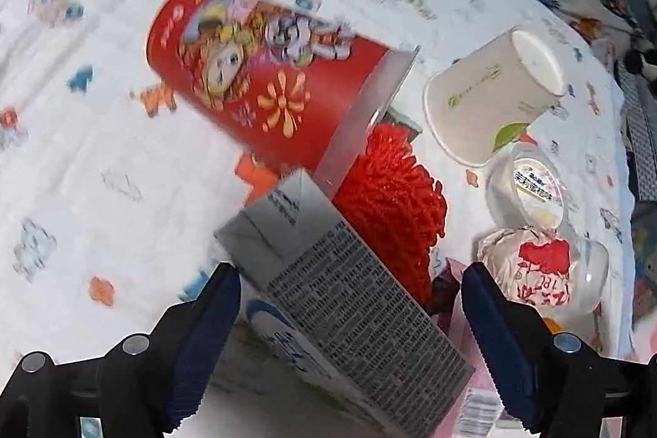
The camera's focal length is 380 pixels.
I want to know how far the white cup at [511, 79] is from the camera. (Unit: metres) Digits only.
0.202
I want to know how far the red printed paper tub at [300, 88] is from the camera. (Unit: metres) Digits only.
0.141
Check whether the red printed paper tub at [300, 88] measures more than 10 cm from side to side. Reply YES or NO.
NO
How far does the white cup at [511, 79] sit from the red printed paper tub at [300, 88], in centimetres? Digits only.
12.9
